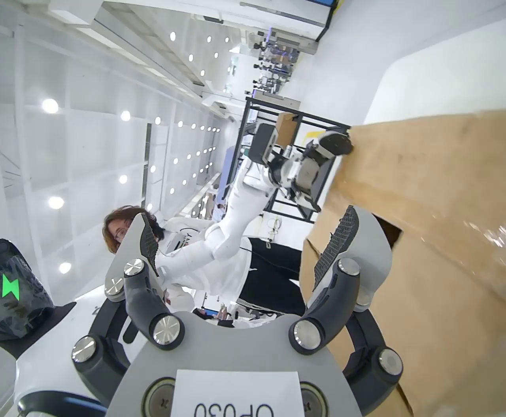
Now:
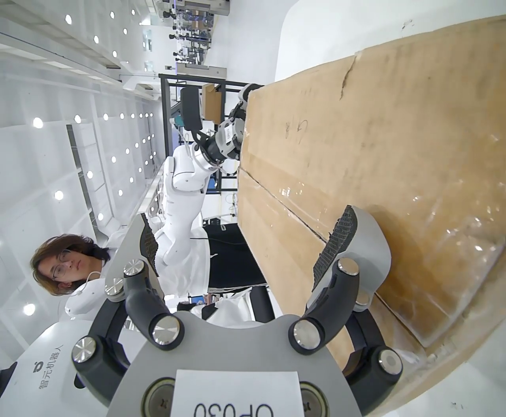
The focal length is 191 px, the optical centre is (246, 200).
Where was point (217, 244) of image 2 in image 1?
[259, 259]
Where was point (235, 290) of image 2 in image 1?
[263, 310]
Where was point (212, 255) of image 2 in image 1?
[251, 268]
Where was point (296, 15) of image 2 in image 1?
[396, 68]
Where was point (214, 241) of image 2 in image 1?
[256, 255]
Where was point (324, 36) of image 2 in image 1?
[425, 91]
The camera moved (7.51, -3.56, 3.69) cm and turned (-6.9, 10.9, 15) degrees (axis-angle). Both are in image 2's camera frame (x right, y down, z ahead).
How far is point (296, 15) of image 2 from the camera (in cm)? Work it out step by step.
Same point in image 1: (396, 68)
Lens distortion: too large to triangulate
Depth by eye ≈ 42.7 cm
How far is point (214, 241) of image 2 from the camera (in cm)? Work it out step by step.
Same point in image 1: (256, 255)
Lens distortion: small
Without the rotation = (256, 255) rotated by (6.9, -10.9, -15) degrees = (231, 231)
Disparity in x = 231 - 214 = 17 px
Pixels from centre = 231 - 246 = -15 px
Depth = (focal length * move right - pixels from centre * move ahead) / disparity = (191 * 7.51 - (-15) * 3.69) / 17 = (1434.41 - (-55.35)) / 17 = 1489.76 / 17 = 87.6 cm
